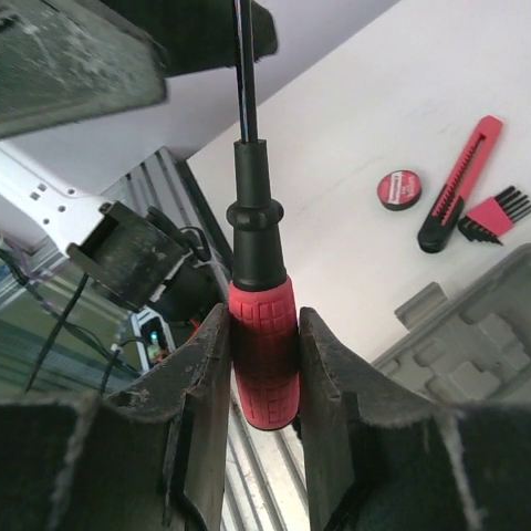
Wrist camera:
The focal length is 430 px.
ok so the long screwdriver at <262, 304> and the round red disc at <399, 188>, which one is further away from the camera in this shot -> the round red disc
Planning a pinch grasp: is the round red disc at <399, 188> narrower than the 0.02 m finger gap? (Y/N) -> N
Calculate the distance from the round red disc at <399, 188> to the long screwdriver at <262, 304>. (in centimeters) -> approx. 34.1 cm
